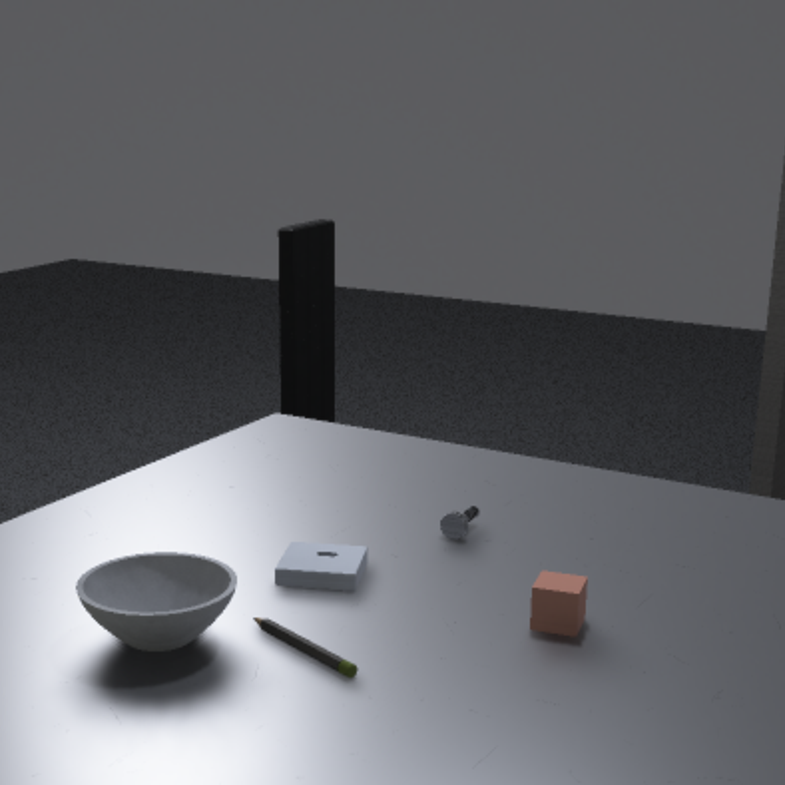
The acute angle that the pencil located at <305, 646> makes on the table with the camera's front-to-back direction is 43°.
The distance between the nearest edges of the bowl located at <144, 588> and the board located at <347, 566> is 3 inches.
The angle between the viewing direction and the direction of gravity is 75°.
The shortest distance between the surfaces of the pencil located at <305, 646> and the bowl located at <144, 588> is 1 inch.
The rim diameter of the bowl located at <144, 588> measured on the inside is 4 inches.
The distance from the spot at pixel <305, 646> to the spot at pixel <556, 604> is 7 inches.
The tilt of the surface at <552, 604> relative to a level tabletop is 90°.
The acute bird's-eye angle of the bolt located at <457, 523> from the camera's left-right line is 62°.
